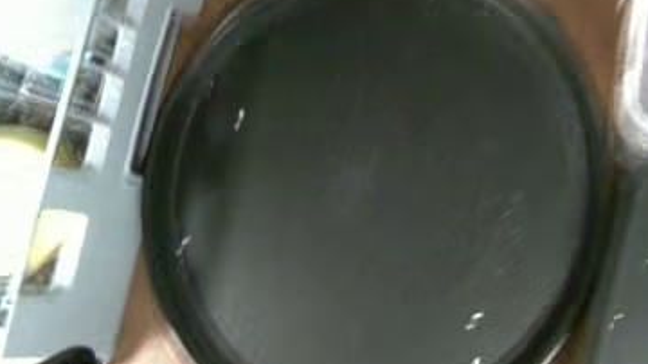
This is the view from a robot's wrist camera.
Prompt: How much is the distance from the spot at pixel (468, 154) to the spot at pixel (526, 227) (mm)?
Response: around 65mm

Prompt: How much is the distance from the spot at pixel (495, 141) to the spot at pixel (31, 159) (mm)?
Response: around 353mm

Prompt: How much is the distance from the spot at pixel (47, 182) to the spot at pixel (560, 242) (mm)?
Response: around 360mm

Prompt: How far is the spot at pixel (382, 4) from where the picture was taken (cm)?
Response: around 44.8cm

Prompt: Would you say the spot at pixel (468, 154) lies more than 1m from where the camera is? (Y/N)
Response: N

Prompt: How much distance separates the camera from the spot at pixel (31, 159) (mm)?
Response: around 473mm

